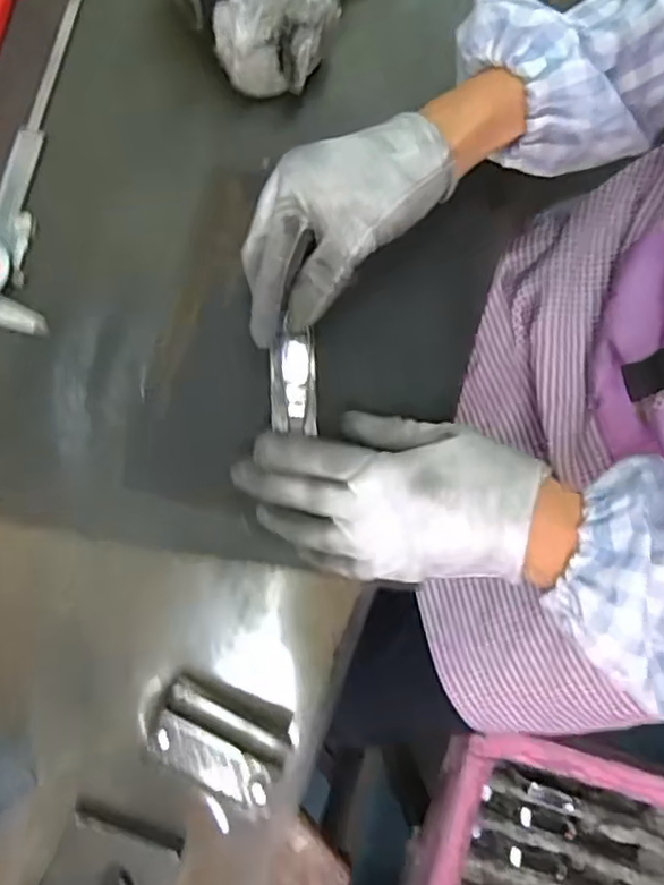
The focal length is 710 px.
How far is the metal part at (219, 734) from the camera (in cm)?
37.4
